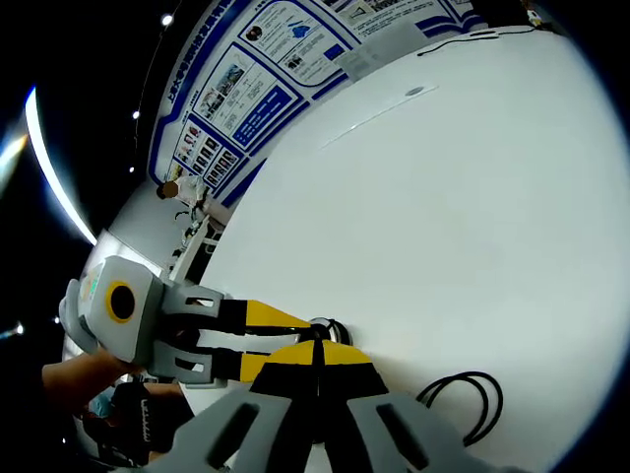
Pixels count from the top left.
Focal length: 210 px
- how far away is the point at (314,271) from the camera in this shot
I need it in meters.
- 0.21 m
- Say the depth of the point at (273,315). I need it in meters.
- 0.14 m
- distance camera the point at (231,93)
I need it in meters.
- 1.75 m
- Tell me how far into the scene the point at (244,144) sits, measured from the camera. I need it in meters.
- 2.39 m
